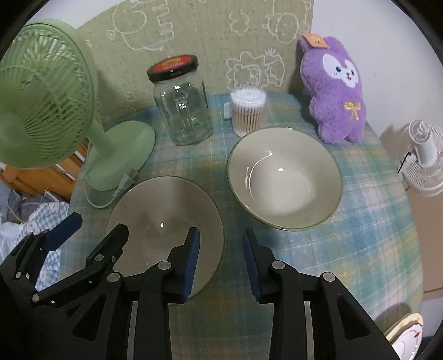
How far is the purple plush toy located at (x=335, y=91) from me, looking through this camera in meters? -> 0.198 metres
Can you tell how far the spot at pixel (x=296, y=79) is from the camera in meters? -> 0.292 metres
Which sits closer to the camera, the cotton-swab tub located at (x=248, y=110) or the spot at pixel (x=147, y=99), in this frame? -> the cotton-swab tub located at (x=248, y=110)
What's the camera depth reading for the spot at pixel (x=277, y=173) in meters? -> 0.205 metres
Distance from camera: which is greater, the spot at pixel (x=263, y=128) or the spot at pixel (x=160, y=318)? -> the spot at pixel (x=263, y=128)
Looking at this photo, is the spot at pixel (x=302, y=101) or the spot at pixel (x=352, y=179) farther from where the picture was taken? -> the spot at pixel (x=302, y=101)
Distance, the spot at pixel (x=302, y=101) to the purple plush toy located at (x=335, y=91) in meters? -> 0.120 metres
